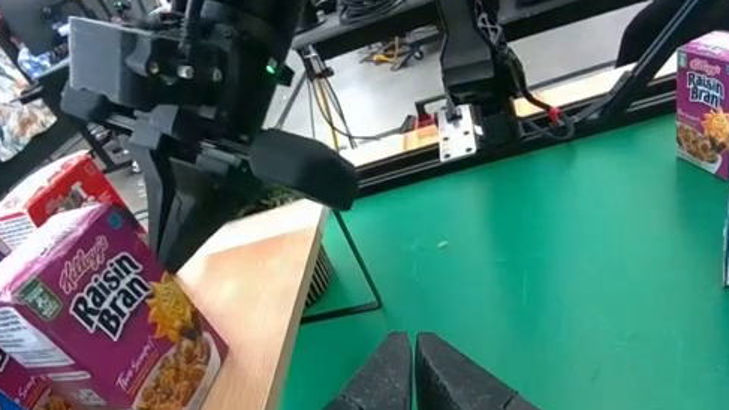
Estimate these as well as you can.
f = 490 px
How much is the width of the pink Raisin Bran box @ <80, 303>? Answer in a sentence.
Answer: To grasp the pink Raisin Bran box @ <80, 303>, the gripper must open about 0.076 meters.
